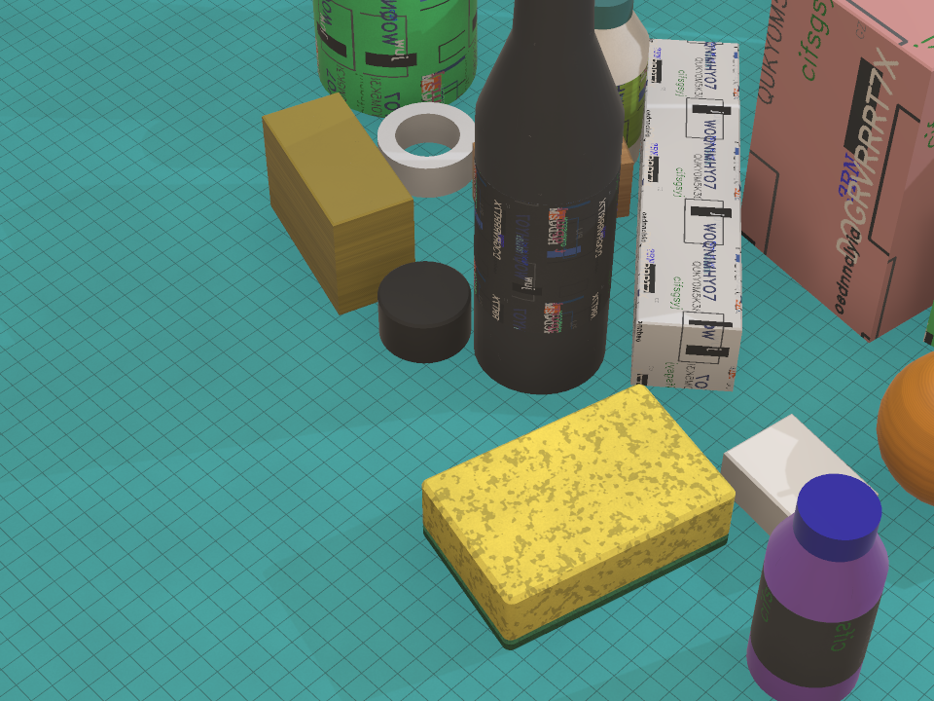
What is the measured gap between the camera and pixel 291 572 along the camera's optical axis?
0.778 m

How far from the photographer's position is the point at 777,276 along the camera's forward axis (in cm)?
89.3

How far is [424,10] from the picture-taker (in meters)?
0.916

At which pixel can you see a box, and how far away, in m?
[338,199], 0.844 m

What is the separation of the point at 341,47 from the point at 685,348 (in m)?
0.244

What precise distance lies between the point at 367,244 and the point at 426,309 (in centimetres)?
4.0

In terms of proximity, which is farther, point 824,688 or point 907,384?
point 907,384

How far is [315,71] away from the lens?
99.5cm

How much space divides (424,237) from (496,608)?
0.233 m

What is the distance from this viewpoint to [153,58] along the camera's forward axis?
100.2 centimetres

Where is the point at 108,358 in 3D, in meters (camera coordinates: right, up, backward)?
(-0.162, -0.004, -0.858)

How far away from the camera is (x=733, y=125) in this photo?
904 mm

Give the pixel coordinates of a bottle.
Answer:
[819, 593]

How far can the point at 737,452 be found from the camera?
791mm

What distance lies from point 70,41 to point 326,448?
0.318 metres

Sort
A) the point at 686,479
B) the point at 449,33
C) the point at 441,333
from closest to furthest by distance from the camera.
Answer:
the point at 686,479, the point at 441,333, the point at 449,33

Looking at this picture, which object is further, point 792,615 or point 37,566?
point 37,566

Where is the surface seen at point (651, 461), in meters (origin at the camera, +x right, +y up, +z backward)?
(0.075, -0.045, -0.773)

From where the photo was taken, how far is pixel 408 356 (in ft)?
2.799
